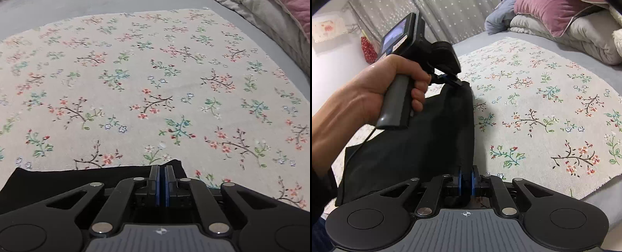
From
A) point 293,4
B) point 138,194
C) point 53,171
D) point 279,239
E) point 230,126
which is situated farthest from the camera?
point 293,4

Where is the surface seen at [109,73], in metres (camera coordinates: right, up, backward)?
(-0.071, 0.080, -0.294)

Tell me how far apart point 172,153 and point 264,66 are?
27.1 centimetres

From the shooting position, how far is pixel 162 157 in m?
0.209

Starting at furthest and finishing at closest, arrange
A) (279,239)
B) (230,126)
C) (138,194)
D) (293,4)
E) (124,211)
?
(293,4)
(230,126)
(138,194)
(124,211)
(279,239)

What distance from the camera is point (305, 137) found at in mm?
230

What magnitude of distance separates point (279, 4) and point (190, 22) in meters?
0.250

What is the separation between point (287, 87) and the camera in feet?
0.977

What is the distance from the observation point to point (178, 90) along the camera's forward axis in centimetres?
27.5

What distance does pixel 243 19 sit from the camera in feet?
1.646

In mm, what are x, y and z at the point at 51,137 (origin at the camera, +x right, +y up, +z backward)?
(-125, -14, -217)

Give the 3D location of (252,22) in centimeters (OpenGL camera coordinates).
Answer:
(28.7, 31.0, -48.1)

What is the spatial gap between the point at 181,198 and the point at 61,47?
0.377m

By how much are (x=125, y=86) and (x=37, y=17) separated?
50.3 cm

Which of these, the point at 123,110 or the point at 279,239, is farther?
the point at 123,110

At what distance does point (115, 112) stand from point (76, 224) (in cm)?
19.3

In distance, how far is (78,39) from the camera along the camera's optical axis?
36.6cm

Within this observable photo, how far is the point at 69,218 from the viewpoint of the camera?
0.063 meters

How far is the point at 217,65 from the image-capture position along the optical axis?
0.320m

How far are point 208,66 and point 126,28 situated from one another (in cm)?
20.6

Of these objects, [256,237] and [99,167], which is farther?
[99,167]

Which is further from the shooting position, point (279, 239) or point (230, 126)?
point (230, 126)

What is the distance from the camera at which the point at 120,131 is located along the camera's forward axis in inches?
8.95
